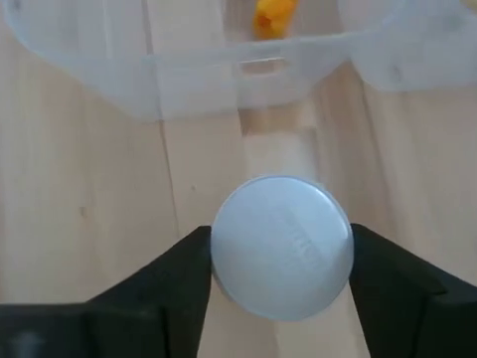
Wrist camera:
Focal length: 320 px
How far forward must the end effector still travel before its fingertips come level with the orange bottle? Around 112 mm forward.
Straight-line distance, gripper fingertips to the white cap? approx 13 mm
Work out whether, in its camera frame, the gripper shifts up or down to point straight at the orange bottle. Looks like up.
